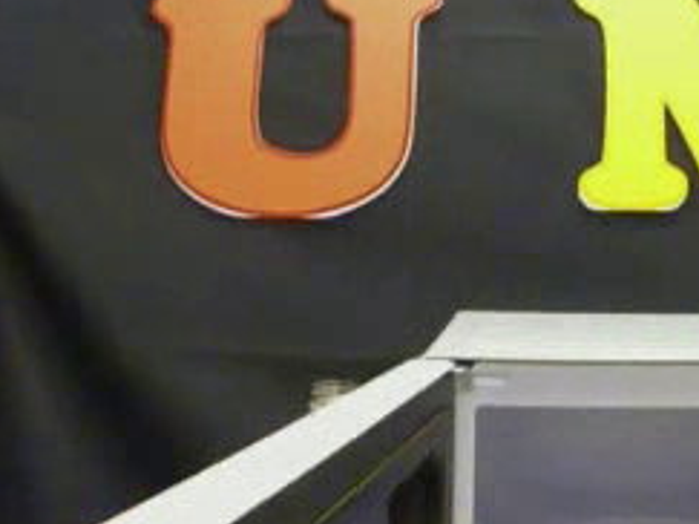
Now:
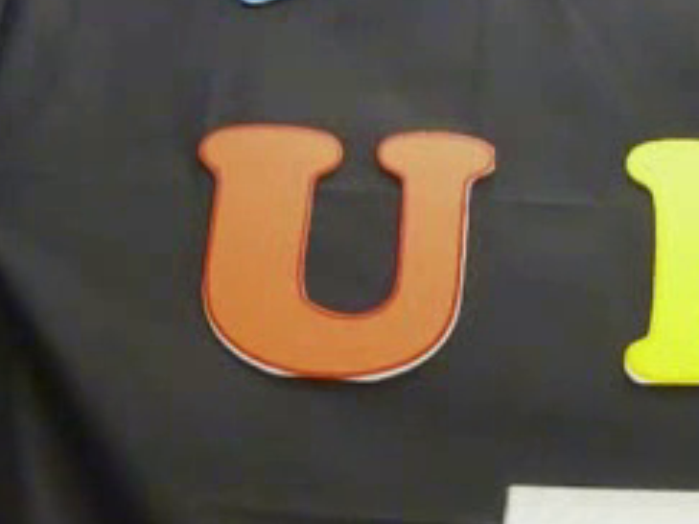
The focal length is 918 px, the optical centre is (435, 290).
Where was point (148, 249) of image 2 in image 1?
[107, 105]
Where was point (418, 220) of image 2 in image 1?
[368, 58]
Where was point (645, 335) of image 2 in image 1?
[599, 162]
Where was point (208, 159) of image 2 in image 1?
[161, 15]
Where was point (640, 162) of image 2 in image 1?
out of view
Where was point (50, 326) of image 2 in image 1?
[18, 191]
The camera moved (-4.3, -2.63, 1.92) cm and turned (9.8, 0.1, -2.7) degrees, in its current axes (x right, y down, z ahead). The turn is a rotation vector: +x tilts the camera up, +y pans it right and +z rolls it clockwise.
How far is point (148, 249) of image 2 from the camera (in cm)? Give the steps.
In image 1: (107, 105)
Lens distortion: too large to triangulate
Estimated depth ≈ 88.7 cm
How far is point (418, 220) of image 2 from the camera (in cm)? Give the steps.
In image 1: (368, 58)
Lens distortion: too large to triangulate
Estimated depth ≈ 91.0 cm
